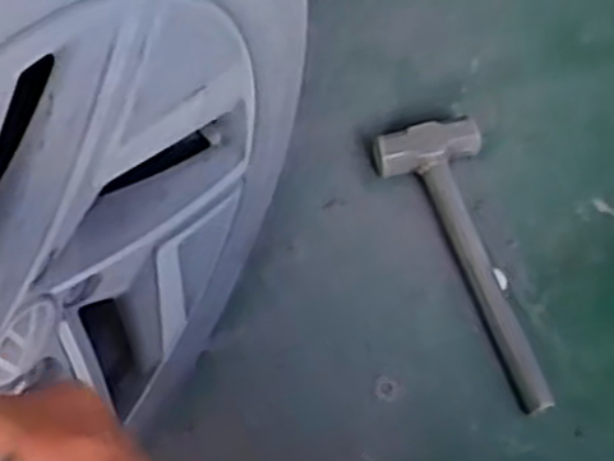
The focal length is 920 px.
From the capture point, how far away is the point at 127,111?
492 millimetres

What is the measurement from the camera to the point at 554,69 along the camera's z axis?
102.7cm

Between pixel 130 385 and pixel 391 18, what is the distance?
0.555m

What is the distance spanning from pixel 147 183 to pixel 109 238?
0.048 meters

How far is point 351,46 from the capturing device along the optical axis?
1.099 m

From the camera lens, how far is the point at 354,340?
2.982 ft

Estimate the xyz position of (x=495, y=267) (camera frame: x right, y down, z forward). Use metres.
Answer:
(0.192, 0.038, 0.930)

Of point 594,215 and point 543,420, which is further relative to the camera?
point 594,215

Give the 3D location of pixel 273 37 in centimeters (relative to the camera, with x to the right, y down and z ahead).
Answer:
(-2.3, -13.2, 63.3)

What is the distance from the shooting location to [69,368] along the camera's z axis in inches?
24.62

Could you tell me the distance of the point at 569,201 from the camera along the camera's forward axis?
0.983 metres

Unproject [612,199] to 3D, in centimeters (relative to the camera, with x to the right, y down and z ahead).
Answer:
(32.7, -3.3, 98.3)

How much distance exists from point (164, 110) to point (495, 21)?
620 mm

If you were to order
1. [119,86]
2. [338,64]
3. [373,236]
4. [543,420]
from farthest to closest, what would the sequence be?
[338,64] → [373,236] → [543,420] → [119,86]

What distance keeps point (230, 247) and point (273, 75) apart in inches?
6.95

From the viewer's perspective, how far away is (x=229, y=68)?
599mm

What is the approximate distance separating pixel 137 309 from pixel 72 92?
279 mm

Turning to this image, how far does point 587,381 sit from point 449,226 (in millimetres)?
205

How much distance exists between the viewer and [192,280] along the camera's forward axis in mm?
741

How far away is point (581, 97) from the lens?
3.307ft

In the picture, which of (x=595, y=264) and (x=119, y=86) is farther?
(x=595, y=264)

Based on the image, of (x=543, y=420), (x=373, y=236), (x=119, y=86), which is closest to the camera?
(x=119, y=86)
